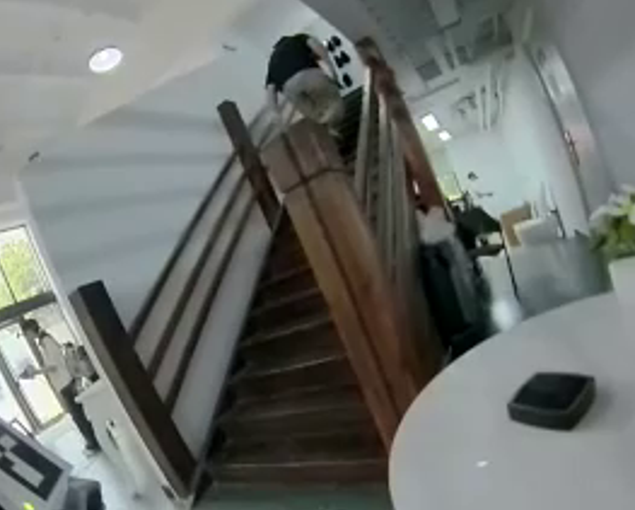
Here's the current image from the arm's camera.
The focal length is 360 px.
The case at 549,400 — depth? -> 0.9 ft
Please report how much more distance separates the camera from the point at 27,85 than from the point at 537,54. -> 5.6 ft
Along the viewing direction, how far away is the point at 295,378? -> 6.3 ft
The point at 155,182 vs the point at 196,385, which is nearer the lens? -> the point at 196,385
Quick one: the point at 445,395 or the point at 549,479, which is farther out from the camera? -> the point at 445,395
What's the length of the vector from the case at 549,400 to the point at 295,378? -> 5.8 ft
